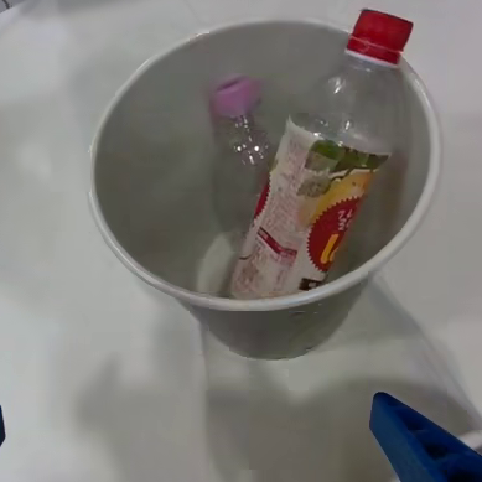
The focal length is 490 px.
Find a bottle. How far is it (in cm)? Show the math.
Position in the image: (322, 165)
Edge pixels: (281, 138), (369, 185)
Size in pixels = √((369 - 281)² + (185 - 138)²) = 100 px
Physical size ≈ 6.4 cm
Distance = focal length × physical size / size in pixels = 490 × 6.4 / 100 = 31.4 cm
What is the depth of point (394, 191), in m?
0.314
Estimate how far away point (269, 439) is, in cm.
43.3
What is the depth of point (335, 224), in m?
0.312
